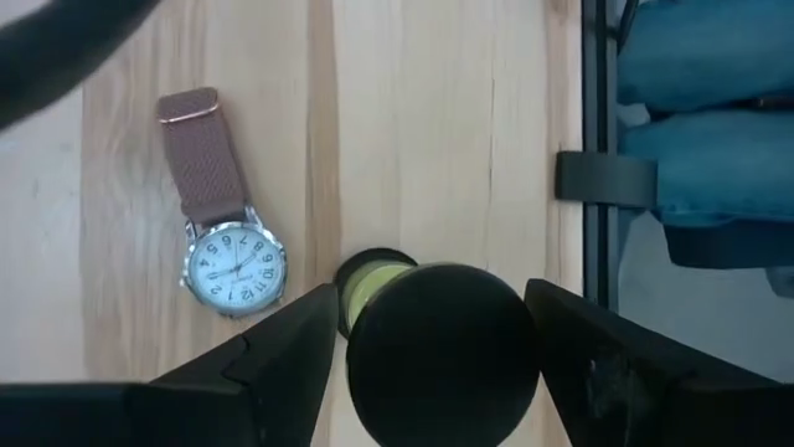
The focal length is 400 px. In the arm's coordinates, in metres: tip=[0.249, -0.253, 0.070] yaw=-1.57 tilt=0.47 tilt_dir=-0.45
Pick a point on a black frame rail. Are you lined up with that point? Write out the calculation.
Black frame rail: pixel (596, 148)
Where the gripper would land: (436, 297)
Offset right in the picture ≈ 0.114 m
Offset up in the picture ≈ 0.069 m
Picture right, in the arm's axes = (cos(yaw), sin(yaw)) = (cos(-1.57), sin(-1.57)) = (0.001, -1.000)
Picture up, in the arm's axes = (-sin(yaw), cos(yaw)) = (1.000, 0.001)
Move = offset right × picture right + offset up × picture up = 0.114 × (0.001, -1.000) + 0.069 × (1.000, 0.001) = (0.069, -0.114) m
New position = tip + move = (0.249, -0.253) + (0.069, -0.114) = (0.318, -0.367) m
Distance to move = √(0.069² + (-0.114)²) = 0.133 m
Lined up (within 0.02 m)? 0.133 ≥ 0.02, so no
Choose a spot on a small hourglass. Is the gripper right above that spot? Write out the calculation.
Small hourglass: pixel (442, 354)
Where the gripper would land: (436, 297)
Offset right in the picture ≈ -0.006 m
Offset up in the picture ≈ -0.010 m
Picture right, in the arm's axes = (cos(yaw), sin(yaw)) = (cos(-1.57), sin(-1.57)) = (0.001, -1.000)
Picture up, in the arm's axes = (-sin(yaw), cos(yaw)) = (1.000, 0.001)
Move = offset right × picture right + offset up × picture up = -0.006 × (0.001, -1.000) + (-0.010) × (1.000, 0.001) = (-0.010, 0.006) m
New position = tip + move = (0.249, -0.253) + (-0.010, 0.006) = (0.239, -0.247) m
Distance to move = √((-0.010)² + 0.006²) = 0.012 m
Lined up (within 0.02 m)? 0.012 < 0.02, so yes
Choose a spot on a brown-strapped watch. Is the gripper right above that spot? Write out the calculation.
Brown-strapped watch: pixel (223, 236)
Where the gripper would land: (436, 297)
Offset right in the picture ≈ -0.067 m
Offset up in the picture ≈ 0.018 m
Picture right, in the arm's axes = (cos(yaw), sin(yaw)) = (cos(-1.57), sin(-1.57)) = (0.001, -1.000)
Picture up, in the arm's axes = (-sin(yaw), cos(yaw)) = (1.000, 0.001)
Move = offset right × picture right + offset up × picture up = -0.067 × (0.001, -1.000) + 0.018 × (1.000, 0.001) = (0.018, 0.067) m
New position = tip + move = (0.249, -0.253) + (0.018, 0.067) = (0.267, -0.186) m
Distance to move = √(0.018² + 0.067²) = 0.069 m
Lined up (within 0.02 m)? 0.069 ≥ 0.02, so no
